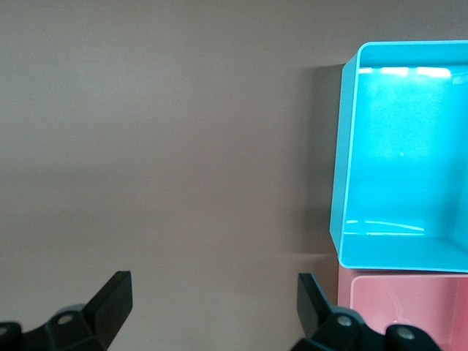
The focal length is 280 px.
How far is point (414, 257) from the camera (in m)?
0.442
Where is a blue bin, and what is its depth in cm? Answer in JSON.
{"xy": [400, 204], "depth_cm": 50.0}
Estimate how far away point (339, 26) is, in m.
0.438
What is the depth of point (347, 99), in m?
0.412
